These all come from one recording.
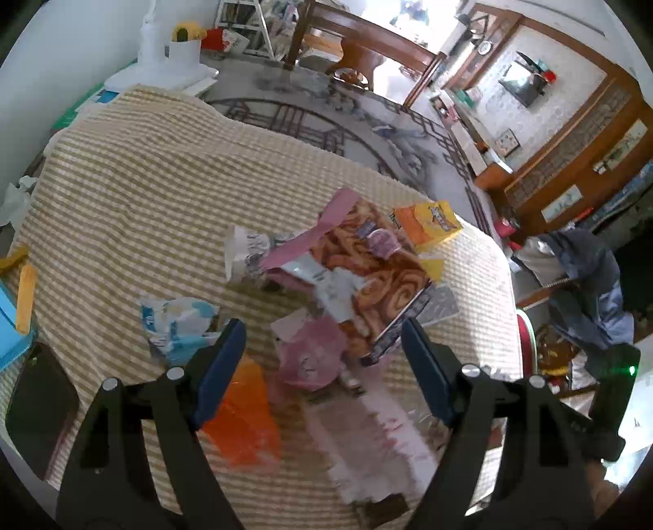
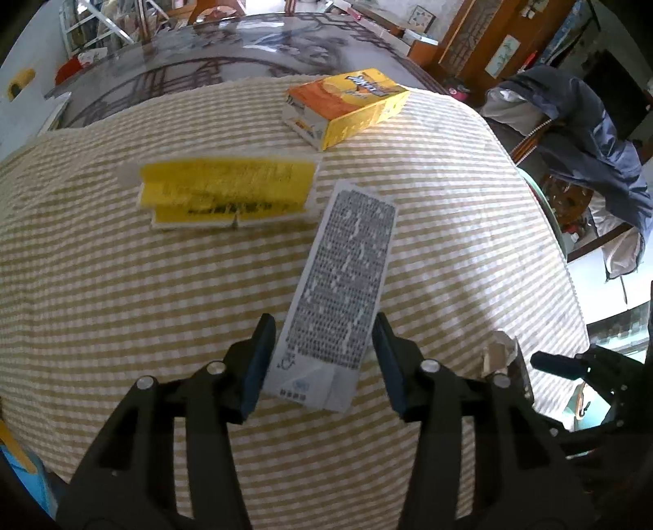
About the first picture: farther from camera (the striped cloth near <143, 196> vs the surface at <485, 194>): the surface at <485, 194>
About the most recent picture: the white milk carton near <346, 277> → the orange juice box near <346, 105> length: 155 mm
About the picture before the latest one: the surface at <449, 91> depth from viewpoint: 2960 mm
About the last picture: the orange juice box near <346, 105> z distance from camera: 184 mm
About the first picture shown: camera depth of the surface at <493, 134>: 2384 mm
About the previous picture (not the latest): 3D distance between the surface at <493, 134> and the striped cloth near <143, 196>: 3515 mm
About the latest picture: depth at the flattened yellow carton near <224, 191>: 143 mm
